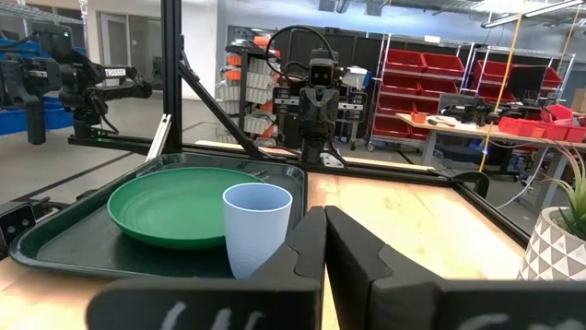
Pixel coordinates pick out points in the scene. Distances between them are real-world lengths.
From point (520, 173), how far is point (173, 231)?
3663mm

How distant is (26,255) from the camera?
332 millimetres

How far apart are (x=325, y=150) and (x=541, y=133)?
229.2cm

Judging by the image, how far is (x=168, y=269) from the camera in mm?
354

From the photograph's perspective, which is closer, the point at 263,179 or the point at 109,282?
the point at 109,282

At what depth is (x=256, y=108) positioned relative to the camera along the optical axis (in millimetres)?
2784

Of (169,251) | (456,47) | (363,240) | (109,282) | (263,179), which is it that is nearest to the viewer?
(363,240)

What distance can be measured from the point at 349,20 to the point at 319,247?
5.098 meters

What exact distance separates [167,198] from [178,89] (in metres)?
0.320

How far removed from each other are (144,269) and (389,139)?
12.710 ft

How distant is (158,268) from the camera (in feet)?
1.161

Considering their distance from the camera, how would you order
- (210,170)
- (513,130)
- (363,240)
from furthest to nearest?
(513,130)
(210,170)
(363,240)

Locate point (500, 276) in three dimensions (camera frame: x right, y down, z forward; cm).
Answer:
(28.7, 15.5, 40.7)

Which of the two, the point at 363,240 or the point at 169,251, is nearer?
the point at 363,240

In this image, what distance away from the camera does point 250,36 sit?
4.618 m

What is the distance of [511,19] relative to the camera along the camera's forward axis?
4.259 meters

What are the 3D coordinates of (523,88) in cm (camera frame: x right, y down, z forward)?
(270.9, -89.3, 346.3)

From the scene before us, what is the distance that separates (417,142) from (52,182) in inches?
157.50

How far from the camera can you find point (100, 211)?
1.516 feet

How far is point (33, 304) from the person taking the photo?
0.287m

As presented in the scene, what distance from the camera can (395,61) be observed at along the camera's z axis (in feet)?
12.605

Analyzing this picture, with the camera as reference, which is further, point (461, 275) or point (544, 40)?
point (544, 40)

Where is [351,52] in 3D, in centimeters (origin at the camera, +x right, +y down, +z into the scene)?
(78.2, -151.0, 397.9)
